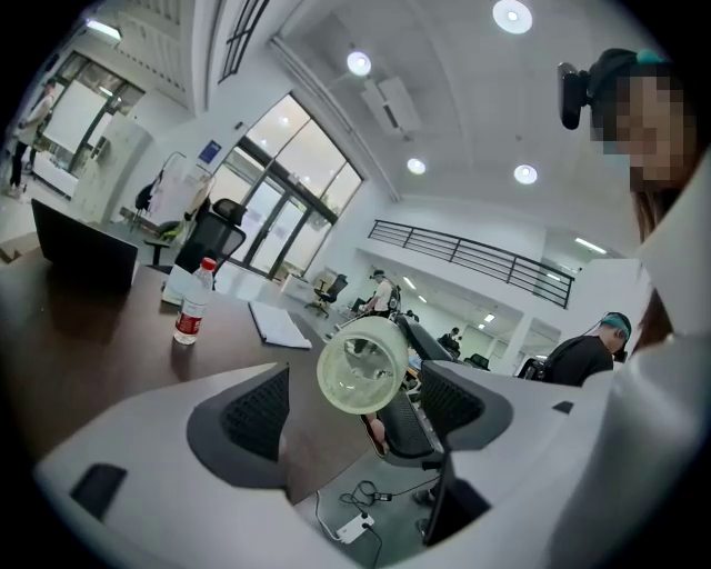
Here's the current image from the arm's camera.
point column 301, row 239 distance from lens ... 449cm
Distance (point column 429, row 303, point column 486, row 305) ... 220cm
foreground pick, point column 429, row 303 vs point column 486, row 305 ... Point column 486, row 305
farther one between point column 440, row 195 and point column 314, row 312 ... Point column 440, row 195
